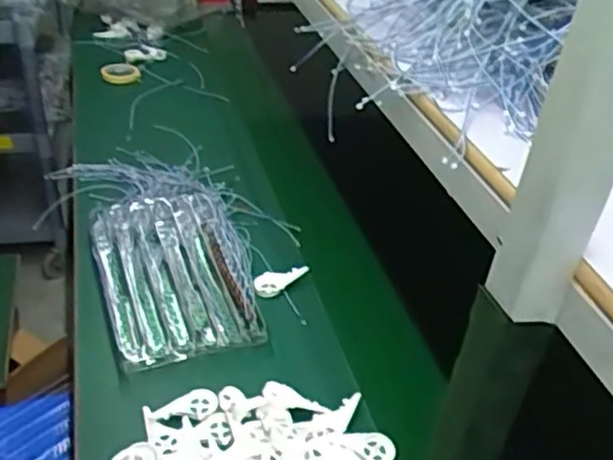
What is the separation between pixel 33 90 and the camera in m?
1.696

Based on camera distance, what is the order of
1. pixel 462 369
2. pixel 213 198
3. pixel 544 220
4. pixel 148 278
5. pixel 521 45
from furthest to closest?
pixel 213 198, pixel 148 278, pixel 521 45, pixel 462 369, pixel 544 220

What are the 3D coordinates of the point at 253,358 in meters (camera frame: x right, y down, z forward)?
(-0.075, 0.182, 0.936)

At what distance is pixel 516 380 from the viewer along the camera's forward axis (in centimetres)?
53.2

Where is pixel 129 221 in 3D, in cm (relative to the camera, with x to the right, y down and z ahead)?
(-30.9, -1.5, 115.2)

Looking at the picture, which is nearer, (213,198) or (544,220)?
(544,220)

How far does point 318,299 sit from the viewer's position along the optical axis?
1073 millimetres

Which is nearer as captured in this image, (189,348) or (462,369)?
(462,369)

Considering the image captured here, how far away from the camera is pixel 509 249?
48.7 cm

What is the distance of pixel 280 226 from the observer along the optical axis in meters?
1.236

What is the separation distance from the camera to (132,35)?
175.9 centimetres

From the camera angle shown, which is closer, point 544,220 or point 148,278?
point 544,220

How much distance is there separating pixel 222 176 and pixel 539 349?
943 mm

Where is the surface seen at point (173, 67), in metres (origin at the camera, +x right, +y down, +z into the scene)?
(-0.324, -0.396, 1.627)

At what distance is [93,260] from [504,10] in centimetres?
70.9

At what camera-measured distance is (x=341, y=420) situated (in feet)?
2.887

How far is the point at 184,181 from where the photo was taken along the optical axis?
4.278ft

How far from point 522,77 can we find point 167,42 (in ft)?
4.256

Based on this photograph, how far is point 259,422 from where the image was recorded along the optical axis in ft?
2.715

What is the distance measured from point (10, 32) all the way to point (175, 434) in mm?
1178

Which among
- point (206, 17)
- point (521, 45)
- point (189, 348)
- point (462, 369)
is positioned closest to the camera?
point (462, 369)

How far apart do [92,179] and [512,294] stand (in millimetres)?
957

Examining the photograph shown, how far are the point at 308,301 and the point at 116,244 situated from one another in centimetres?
33.9
